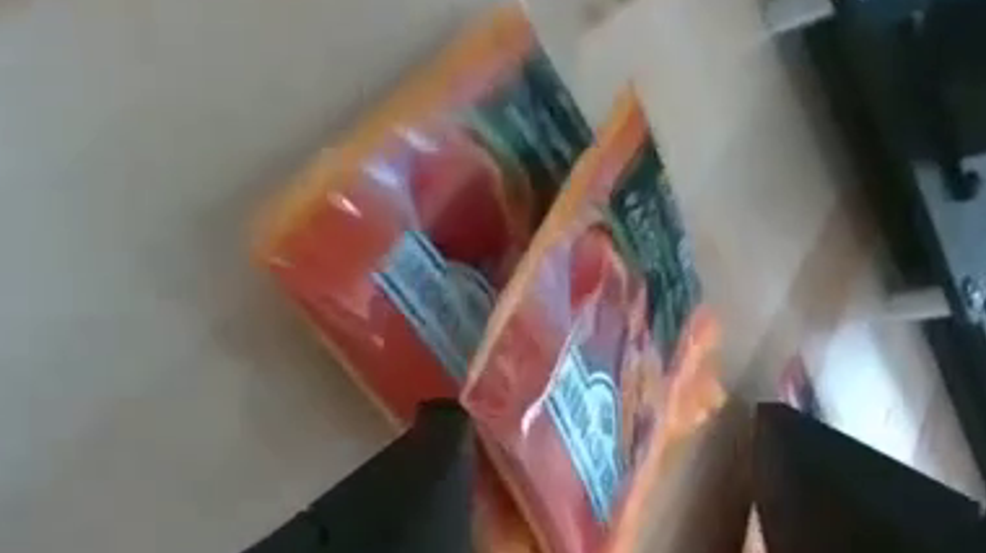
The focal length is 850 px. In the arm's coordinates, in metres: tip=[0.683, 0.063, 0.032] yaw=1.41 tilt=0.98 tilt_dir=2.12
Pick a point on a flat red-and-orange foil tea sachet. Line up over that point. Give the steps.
Flat red-and-orange foil tea sachet: at (592, 377)
Going straight down, the gripper lands at: (524, 434)
Offset right in the picture ~ 0.016 m
Offset up in the picture ~ 0.009 m
Picture right, in the arm's axes = (cos(yaw), sin(yaw)) = (cos(1.41), sin(1.41)) = (0.160, 0.987)
Picture up, in the arm's axes = (-sin(yaw), cos(yaw)) = (-0.987, 0.160)
Move = offset right * picture right + offset up * picture up = 0.016 * (0.160, 0.987) + 0.009 * (-0.987, 0.160) = (-0.006, 0.017) m
Target = tip + move = (0.683, 0.063) + (-0.006, 0.017) = (0.677, 0.080) m
Length of the move = sqrt((-0.006)**2 + 0.017**2) = 0.018 m
Lined up already (within 0.02 m)? 0.018 < 0.02, so yes
